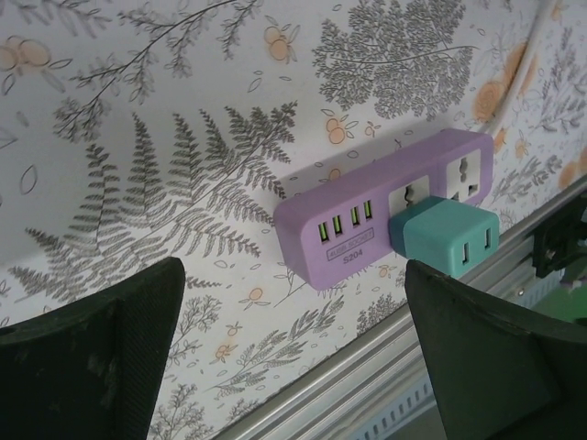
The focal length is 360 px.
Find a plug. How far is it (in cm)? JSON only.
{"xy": [445, 240], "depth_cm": 18.3}
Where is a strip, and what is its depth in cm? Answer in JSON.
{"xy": [367, 215], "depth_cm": 21.1}
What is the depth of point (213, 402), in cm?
23.6
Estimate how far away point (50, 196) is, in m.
0.154
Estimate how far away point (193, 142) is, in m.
0.177
